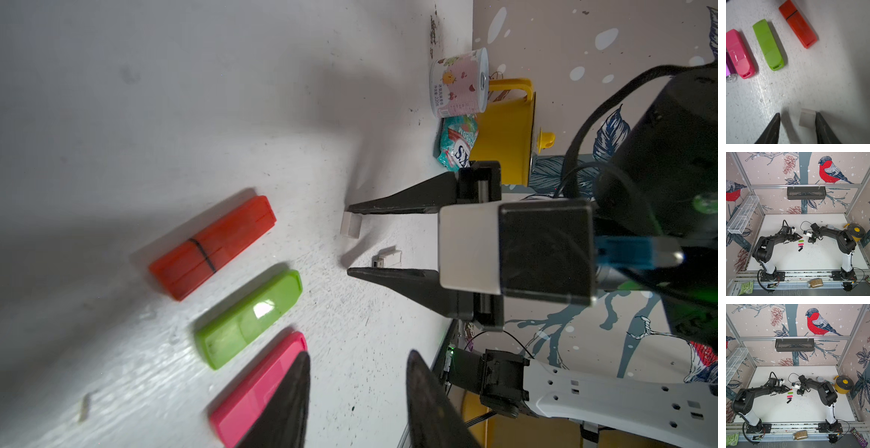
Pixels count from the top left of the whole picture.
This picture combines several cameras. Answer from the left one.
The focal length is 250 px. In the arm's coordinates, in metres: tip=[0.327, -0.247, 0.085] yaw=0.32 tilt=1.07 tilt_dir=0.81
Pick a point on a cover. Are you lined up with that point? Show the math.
Cover: at (352, 226)
Going straight down, the gripper lands at: (257, 323)
Offset right in the picture ≈ 0.085 m
Offset up in the picture ≈ 0.041 m
Picture right, in the arm's axes = (cos(yaw), sin(yaw)) = (cos(0.32), sin(0.32)) = (0.949, 0.315)
Picture up, in the arm's axes = (-sin(yaw), cos(yaw)) = (-0.315, 0.949)
Move = offset right × picture right + offset up × picture up = 0.085 × (0.949, 0.315) + 0.041 × (-0.315, 0.949) = (0.068, 0.066) m
Target = tip + move = (0.327, -0.247) + (0.068, 0.066) = (0.395, -0.181) m
Length of the move = √(0.068² + 0.066²) = 0.095 m
Lined up (within 0.02 m)? 0.095 ≥ 0.02, so no
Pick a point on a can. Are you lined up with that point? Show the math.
Can: at (460, 82)
Going straight down, the gripper lands at: (257, 323)
Offset right in the picture ≈ 0.273 m
Offset up in the picture ≈ 0.204 m
Picture right, in the arm's axes = (cos(yaw), sin(yaw)) = (cos(0.32), sin(0.32)) = (0.949, 0.315)
Picture up, in the arm's axes = (-sin(yaw), cos(yaw)) = (-0.315, 0.949)
Move = offset right × picture right + offset up × picture up = 0.273 × (0.949, 0.315) + 0.204 × (-0.315, 0.949) = (0.195, 0.280) m
Target = tip + move = (0.327, -0.247) + (0.195, 0.280) = (0.522, 0.033) m
Length of the move = √(0.195² + 0.280²) = 0.341 m
Lined up (within 0.02 m)? 0.341 ≥ 0.02, so no
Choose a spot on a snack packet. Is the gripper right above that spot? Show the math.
Snack packet: at (457, 145)
Going straight down, the gripper lands at: (257, 323)
Offset right in the picture ≈ 0.330 m
Offset up in the picture ≈ 0.143 m
Picture right, in the arm's axes = (cos(yaw), sin(yaw)) = (cos(0.32), sin(0.32)) = (0.949, 0.315)
Picture up, in the arm's axes = (-sin(yaw), cos(yaw)) = (-0.315, 0.949)
Move = offset right × picture right + offset up × picture up = 0.330 × (0.949, 0.315) + 0.143 × (-0.315, 0.949) = (0.268, 0.240) m
Target = tip + move = (0.327, -0.247) + (0.268, 0.240) = (0.595, -0.007) m
Length of the move = √(0.268² + 0.240²) = 0.360 m
Lined up (within 0.02 m)? 0.360 ≥ 0.02, so no
